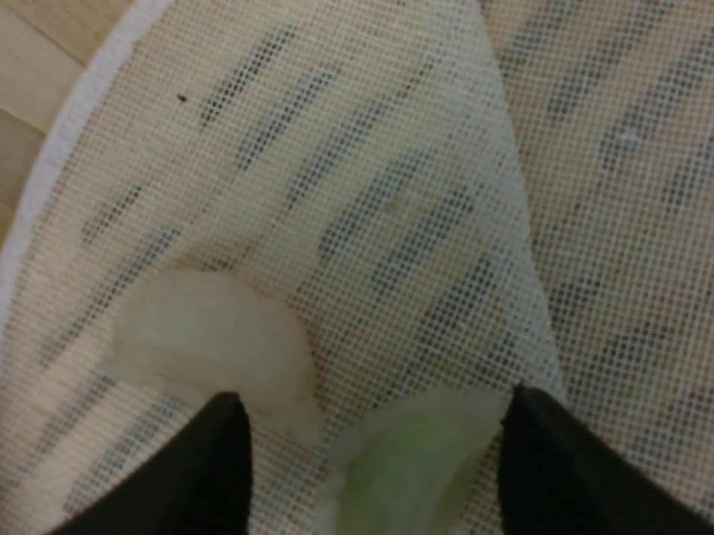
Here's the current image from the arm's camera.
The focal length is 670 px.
The green dumpling at (408, 468) appears at a camera distance of 11.9 cm.
distance from the spot at (707, 44) to the green dumpling at (408, 468) is roughly 9.6 cm
From the viewpoint of this photo, the spot at (391, 184) is 13.3 cm away.
The distance between the lens and the spot at (231, 139) is 14.2 cm.
Between the spot at (707, 44) and the spot at (71, 224), the one closer to the camera is the spot at (707, 44).
